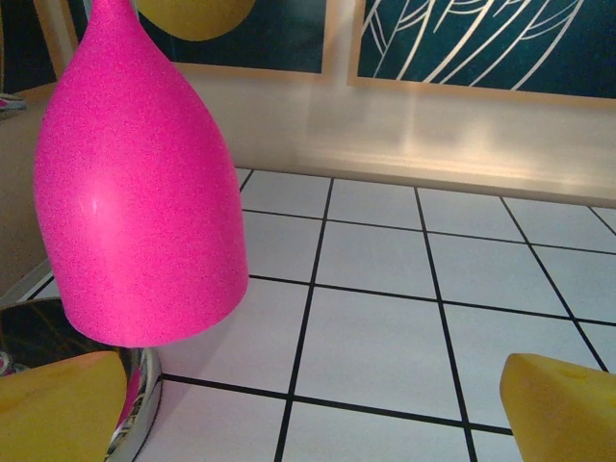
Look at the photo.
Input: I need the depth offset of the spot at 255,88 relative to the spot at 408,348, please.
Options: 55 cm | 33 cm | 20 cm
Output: 20 cm
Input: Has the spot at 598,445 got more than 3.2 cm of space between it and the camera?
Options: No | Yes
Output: Yes
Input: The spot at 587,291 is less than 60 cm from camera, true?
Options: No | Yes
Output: Yes
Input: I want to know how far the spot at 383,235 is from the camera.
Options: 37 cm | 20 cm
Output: 37 cm
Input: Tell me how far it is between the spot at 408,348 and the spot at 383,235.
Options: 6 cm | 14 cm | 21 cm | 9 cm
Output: 14 cm
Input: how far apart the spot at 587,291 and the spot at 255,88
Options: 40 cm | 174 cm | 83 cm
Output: 40 cm
